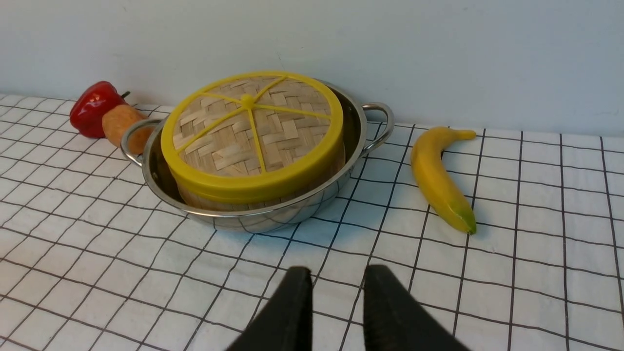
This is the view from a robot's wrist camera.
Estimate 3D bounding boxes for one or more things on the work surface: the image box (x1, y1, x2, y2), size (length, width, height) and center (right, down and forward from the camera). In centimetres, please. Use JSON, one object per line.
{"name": "yellow banana", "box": [411, 126, 476, 234], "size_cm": [17.5, 7.4, 3.3], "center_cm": [16.0, -0.3, 53.9]}

